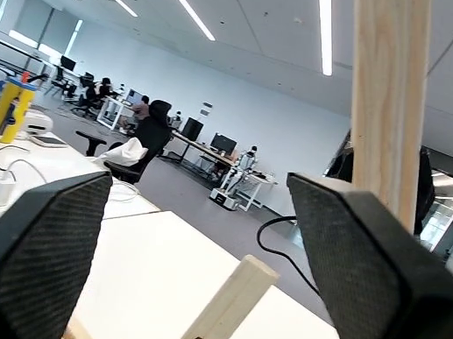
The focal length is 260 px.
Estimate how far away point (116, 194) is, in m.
0.896
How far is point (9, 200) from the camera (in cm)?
54.2
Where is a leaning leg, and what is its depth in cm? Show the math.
Pixel: (230, 304)
Edges: (210, 301), (239, 324)
Size in the image = √((239 - 210)² + (324 - 301)²) = 37 px
True size ≈ 3.5 cm
Distance = focal length · true size / size in the image = 260 · 3.5 / 37 = 24.6 cm
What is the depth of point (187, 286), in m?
0.587
